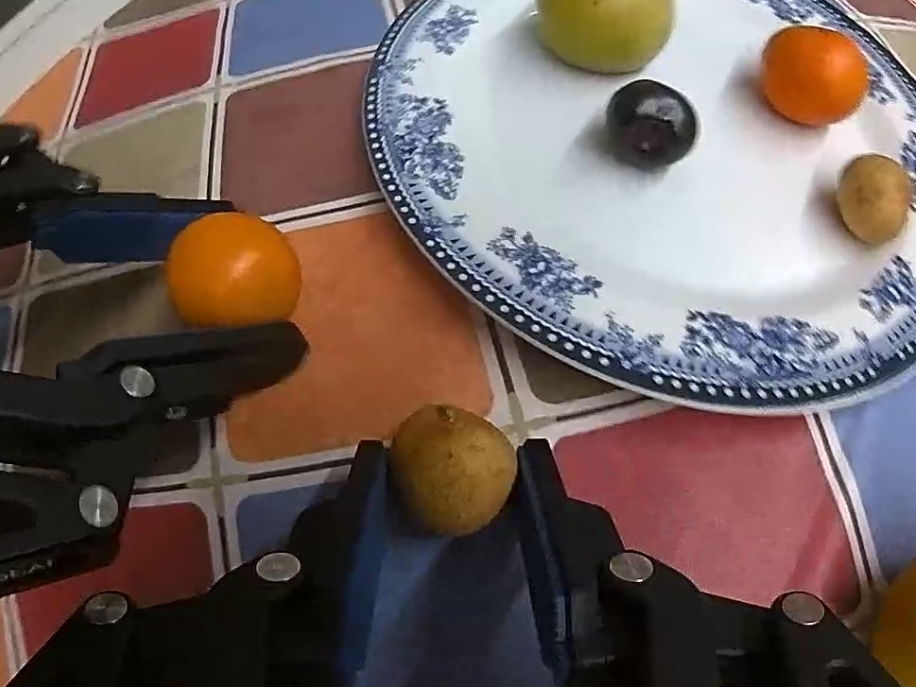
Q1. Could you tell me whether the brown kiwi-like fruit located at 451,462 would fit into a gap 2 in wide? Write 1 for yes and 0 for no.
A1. 1

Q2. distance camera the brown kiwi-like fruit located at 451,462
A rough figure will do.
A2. approximately 4 in

